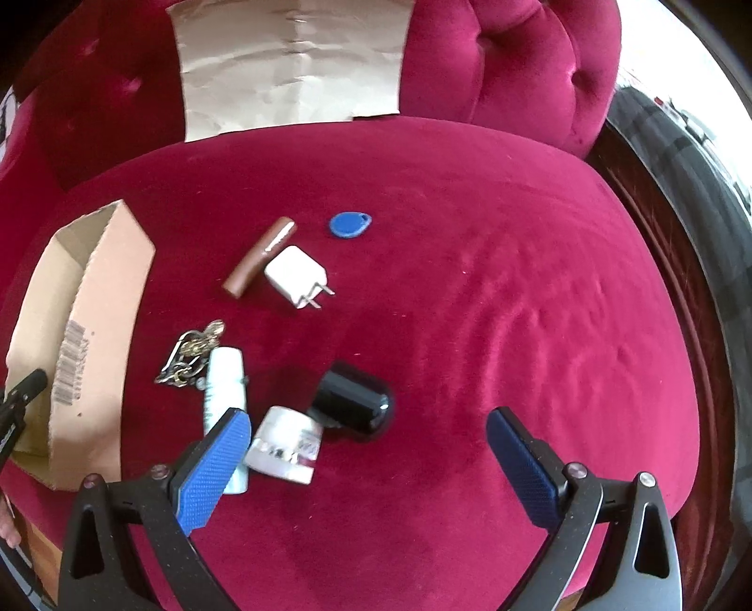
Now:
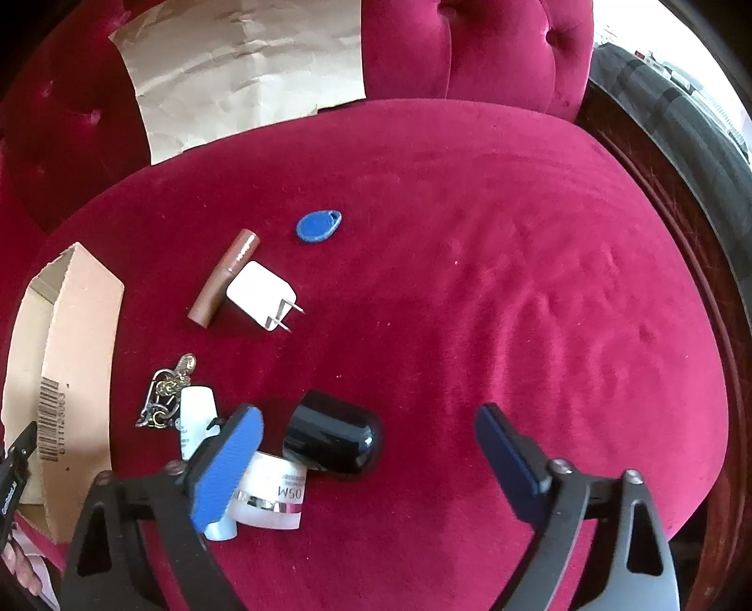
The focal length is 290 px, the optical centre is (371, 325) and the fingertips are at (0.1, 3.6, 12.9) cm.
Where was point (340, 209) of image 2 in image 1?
[370, 212]
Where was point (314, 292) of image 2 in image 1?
[342, 280]
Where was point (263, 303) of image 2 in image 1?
[299, 283]
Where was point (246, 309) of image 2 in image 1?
[281, 286]
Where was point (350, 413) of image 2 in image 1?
[370, 382]
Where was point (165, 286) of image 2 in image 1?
[198, 257]
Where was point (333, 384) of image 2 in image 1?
[354, 359]
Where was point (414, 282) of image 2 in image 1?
[429, 283]
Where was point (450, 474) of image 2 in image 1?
[447, 449]
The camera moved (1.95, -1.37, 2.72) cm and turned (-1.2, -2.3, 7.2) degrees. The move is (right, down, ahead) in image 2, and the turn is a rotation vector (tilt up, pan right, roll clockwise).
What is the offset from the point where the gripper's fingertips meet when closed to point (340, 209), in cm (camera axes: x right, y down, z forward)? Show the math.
Same point in image 1: (370, 212)
Lens distortion: small
Corrected for the turn = (370, 212) rotated by (1.2, 2.3, -7.2) degrees = (367, 205)
Parallax in x = 367 - 340 = 27 px
Pixels from centre = 367 - 371 = -4 px
Depth = (focal length * move right - pixels from centre * move ahead) / parallax = (290 * 1.95 - (-4) * 2.72) / 27 = (565.5 - (-10.88)) / 27 = 576.38 / 27 = 21.3 cm
Right of the camera ≈ -2.5 cm
Down from the camera ≈ -9.2 cm
From the fingertips = (right, down, depth) - fingertips = (-2.5, -9.2, 21.3) - (0.1, 3.6, 12.9) = (-2.6, -12.8, 8.4) cm
If I closed now, would that point be between the fingertips? no
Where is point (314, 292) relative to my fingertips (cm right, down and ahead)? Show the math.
Same point in image 1: (342, 280)
Lens distortion: small
Corrected for the turn = (342, 280) rotated by (1.2, 2.3, -7.2) degrees = (348, 277)
Parallax in x = 348 - 314 = 34 px
Pixels from centre = 348 - 371 = -23 px
Depth = (focal length * move right - pixels from centre * move ahead) / parallax = (290 * 1.95 - (-23) * 2.72) / 34 = (565.5 - (-62.56)) / 34 = 628.06 / 34 = 18.5 cm
Right of the camera = (x - centre x) * depth / focal length = (314 - 371) * 18.5 / 290 = -3.6 cm
Down from the camera = (y - centre y) * depth / focal length = (292 - 325) * 18.5 / 290 = -2.1 cm
From the fingertips = (right, down, depth) - fingertips = (-3.6, -2.1, 18.5) - (0.1, 3.6, 12.9) = (-3.7, -5.7, 5.6) cm
If I closed now, would that point be between the fingertips? no
